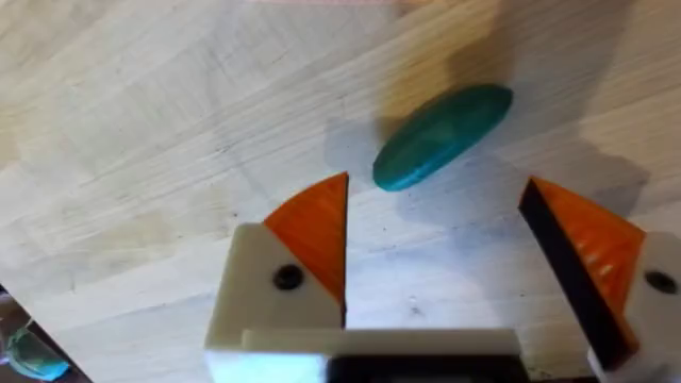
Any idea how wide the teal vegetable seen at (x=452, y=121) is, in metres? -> ~0.035 metres.
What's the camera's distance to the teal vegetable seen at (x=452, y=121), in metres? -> ~0.207 metres.
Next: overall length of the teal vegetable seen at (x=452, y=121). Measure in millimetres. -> ~85 millimetres.
